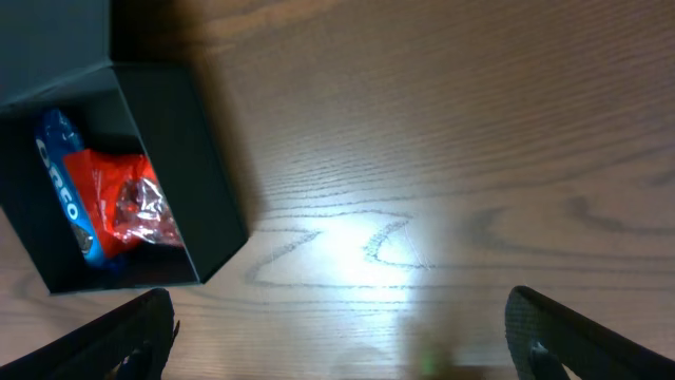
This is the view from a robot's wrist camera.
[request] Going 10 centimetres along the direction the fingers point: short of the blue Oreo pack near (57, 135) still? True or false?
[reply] true
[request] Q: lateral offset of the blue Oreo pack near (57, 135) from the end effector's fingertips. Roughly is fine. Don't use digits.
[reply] left twenty-eight centimetres
